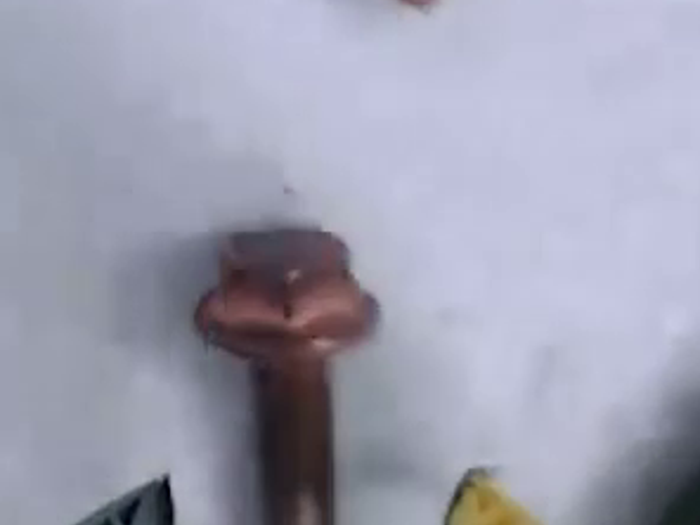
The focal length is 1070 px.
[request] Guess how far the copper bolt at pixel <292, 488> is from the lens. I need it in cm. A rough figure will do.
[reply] Roughly 12 cm.
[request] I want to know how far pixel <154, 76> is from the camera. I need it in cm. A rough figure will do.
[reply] I'd estimate 12 cm.
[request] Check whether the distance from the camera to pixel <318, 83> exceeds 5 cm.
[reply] Yep
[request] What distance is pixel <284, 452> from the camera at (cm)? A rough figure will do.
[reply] 12 cm from the camera.
